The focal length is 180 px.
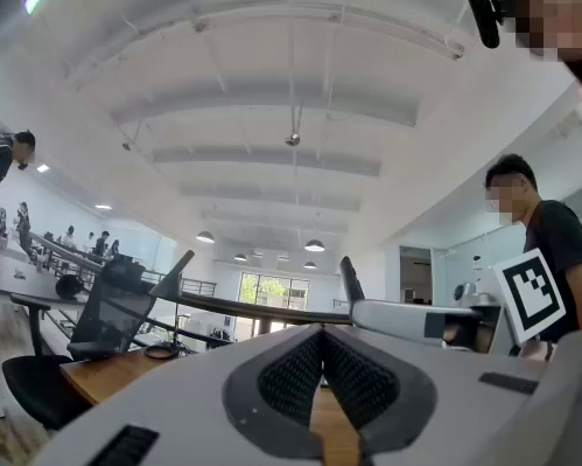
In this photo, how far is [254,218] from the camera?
550.0 cm

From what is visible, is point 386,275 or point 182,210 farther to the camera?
point 182,210

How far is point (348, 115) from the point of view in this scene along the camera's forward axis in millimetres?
2095

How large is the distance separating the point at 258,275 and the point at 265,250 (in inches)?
35.31

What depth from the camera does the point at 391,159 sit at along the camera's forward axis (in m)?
2.768

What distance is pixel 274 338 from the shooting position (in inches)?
3.51

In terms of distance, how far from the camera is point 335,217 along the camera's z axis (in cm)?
486.9

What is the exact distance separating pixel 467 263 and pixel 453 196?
225.3 centimetres

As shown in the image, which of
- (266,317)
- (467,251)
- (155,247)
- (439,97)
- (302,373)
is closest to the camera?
(302,373)

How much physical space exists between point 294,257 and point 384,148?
4330 mm

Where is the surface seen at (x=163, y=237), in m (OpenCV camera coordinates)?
(-3.788, 0.107, 4.769)

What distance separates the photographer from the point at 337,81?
72.08 inches

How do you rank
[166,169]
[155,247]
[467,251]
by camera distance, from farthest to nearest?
[155,247]
[166,169]
[467,251]

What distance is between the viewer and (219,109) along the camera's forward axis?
2.302 meters

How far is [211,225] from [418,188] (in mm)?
6059

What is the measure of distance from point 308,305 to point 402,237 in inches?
144.03

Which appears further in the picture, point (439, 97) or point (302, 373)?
point (439, 97)

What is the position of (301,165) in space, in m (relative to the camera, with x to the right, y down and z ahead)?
(0.189, -1.349, 3.389)

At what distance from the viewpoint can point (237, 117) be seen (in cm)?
262.0

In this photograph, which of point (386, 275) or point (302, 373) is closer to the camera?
point (302, 373)

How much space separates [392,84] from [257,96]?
6.076ft

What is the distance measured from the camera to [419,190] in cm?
192.6

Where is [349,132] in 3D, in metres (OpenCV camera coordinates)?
(0.931, -1.696, 2.622)
